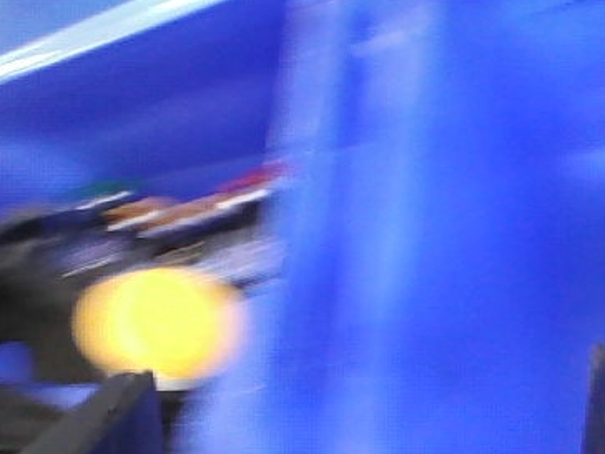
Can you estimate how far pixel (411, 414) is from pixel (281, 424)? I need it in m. Around 0.054 m, point to point.
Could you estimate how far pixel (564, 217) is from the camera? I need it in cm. Maybe 41.8 cm.
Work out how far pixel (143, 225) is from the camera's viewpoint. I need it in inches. Looks like 24.7 in.
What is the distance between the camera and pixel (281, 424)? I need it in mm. Close to 327 mm.
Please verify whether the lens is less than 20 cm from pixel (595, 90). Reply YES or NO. NO
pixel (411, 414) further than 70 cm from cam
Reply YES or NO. NO
